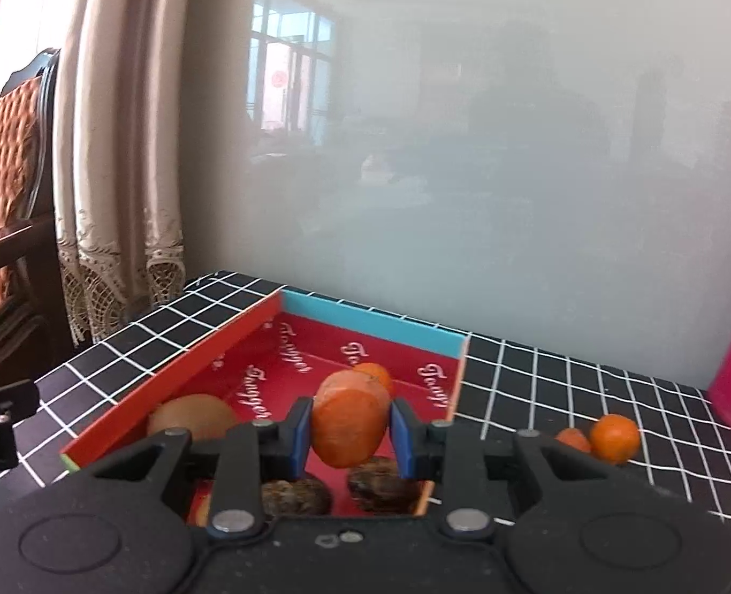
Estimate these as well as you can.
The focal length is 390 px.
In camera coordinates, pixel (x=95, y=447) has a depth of 16.5 cm.
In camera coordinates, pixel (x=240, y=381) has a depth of 30.9 cm.
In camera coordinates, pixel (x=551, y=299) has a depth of 43.8 cm.
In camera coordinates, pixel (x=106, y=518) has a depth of 4.7 cm.
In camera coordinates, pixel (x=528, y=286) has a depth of 44.5 cm.
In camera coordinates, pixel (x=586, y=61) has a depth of 33.2 cm.
